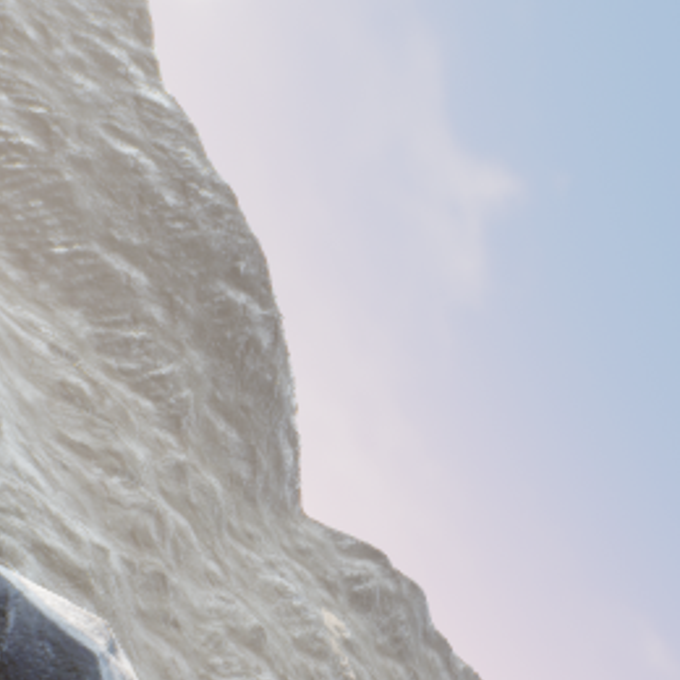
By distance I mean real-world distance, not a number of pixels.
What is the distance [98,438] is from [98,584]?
19.1 m

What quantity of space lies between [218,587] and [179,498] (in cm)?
835

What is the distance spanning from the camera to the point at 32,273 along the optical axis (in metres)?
72.8

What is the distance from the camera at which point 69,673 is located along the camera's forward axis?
1526 centimetres

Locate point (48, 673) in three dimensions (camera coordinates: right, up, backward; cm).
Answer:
(-538, -624, -1513)

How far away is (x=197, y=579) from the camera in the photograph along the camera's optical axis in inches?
2460

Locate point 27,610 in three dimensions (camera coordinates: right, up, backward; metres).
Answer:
(-5.81, -5.15, -15.52)

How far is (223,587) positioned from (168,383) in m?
21.4

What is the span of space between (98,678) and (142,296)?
70.2 meters

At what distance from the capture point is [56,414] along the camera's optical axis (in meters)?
56.8

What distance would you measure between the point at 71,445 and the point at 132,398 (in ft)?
62.0

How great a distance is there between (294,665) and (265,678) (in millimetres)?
8573

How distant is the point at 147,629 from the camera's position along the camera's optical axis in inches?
1880

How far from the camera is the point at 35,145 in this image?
79963mm

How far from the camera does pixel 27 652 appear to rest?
597 inches

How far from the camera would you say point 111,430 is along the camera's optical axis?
61231 mm

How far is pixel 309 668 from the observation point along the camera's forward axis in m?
71.0

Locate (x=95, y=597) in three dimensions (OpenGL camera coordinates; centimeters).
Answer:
(-1166, -1257, -3959)
